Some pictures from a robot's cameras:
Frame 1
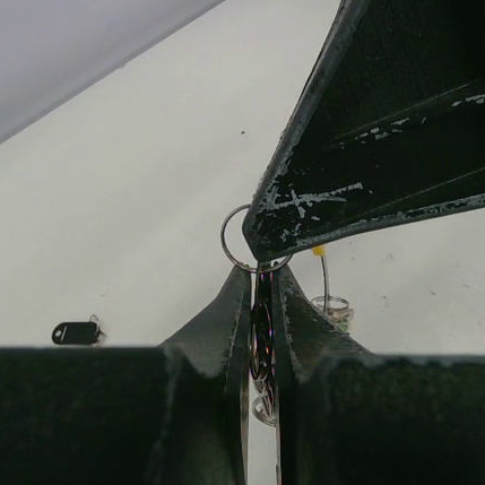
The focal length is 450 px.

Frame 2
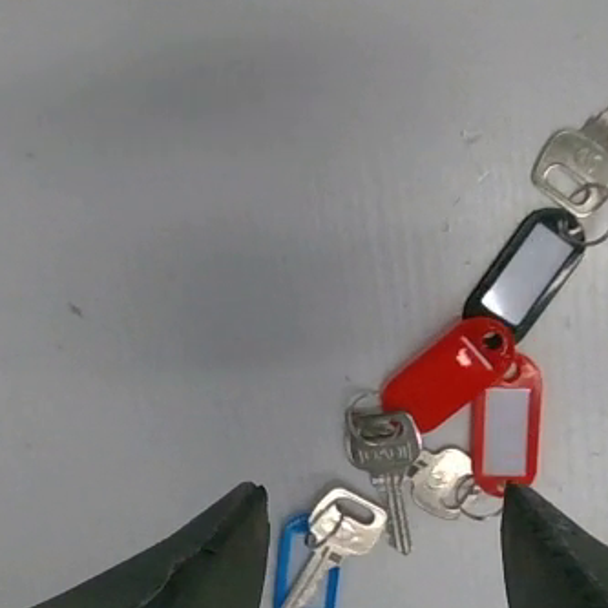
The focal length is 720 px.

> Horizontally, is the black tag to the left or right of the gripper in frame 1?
left
